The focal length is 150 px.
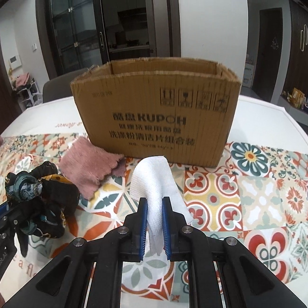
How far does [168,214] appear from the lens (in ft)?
0.305

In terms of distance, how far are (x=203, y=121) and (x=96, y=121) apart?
158mm

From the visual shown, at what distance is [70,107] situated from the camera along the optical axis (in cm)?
49.5

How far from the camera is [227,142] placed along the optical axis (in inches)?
11.04

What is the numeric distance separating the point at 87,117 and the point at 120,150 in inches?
3.24

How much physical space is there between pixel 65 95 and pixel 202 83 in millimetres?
748

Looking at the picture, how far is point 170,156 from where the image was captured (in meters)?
0.234

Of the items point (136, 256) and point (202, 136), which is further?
point (202, 136)

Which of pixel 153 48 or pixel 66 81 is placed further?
pixel 153 48

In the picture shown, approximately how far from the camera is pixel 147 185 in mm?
119

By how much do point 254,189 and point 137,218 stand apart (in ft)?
0.690

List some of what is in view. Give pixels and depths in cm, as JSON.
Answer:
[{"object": "open cardboard box", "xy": [156, 114], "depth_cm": 18.3}]

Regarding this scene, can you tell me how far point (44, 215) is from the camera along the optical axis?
0.426 ft

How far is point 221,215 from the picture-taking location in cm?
17.5

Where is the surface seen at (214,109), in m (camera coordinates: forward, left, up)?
(0.158, -0.072, 0.054)

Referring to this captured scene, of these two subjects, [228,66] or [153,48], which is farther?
[153,48]

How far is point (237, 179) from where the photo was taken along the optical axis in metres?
0.215

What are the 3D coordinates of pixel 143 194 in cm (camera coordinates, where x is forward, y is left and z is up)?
(12.3, 1.0, -3.5)
